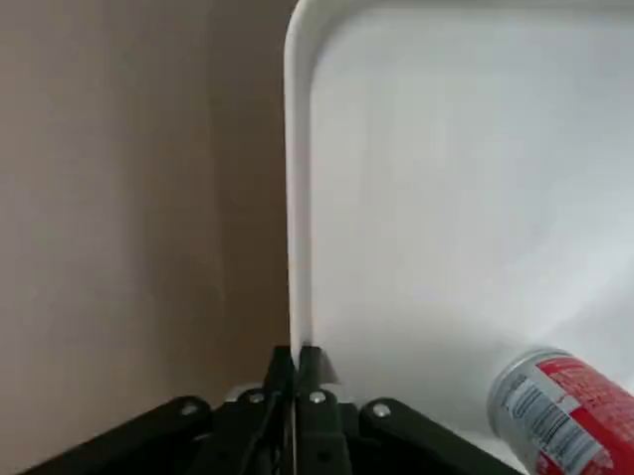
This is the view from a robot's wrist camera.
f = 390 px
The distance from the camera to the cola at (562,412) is 6 inches.
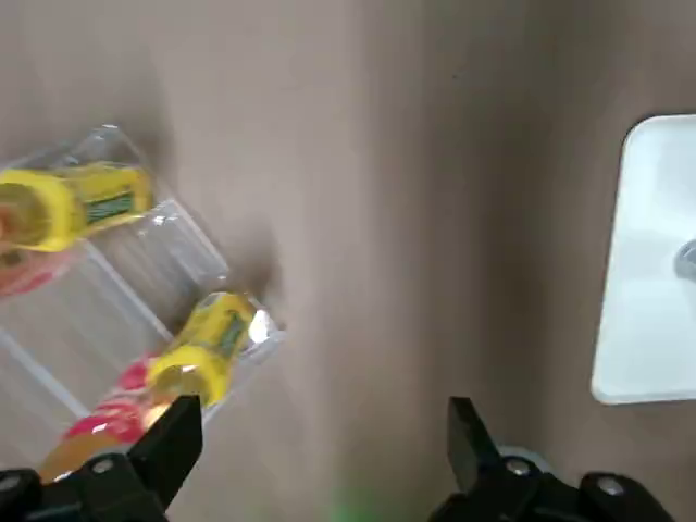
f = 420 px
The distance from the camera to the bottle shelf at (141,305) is 21 inches.
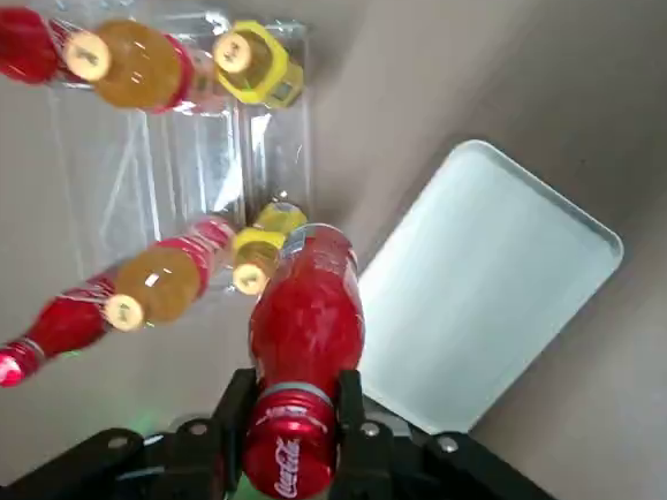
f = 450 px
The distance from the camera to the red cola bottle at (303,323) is 7 inches.
